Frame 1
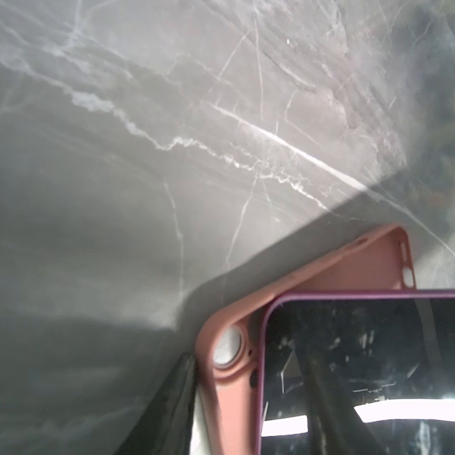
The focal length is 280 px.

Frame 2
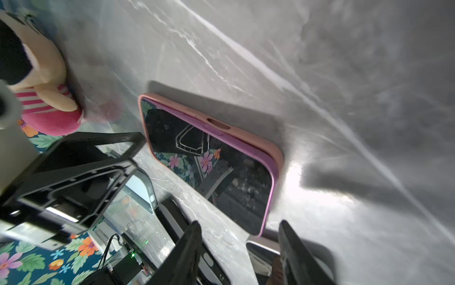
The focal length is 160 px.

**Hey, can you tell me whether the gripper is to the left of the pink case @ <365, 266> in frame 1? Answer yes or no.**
yes

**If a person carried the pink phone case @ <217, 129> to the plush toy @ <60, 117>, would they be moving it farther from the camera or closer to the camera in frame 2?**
farther

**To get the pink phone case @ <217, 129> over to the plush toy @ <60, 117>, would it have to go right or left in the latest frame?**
left

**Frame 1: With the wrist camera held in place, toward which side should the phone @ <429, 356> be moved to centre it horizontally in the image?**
left

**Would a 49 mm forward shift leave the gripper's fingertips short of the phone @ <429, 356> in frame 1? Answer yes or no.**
no

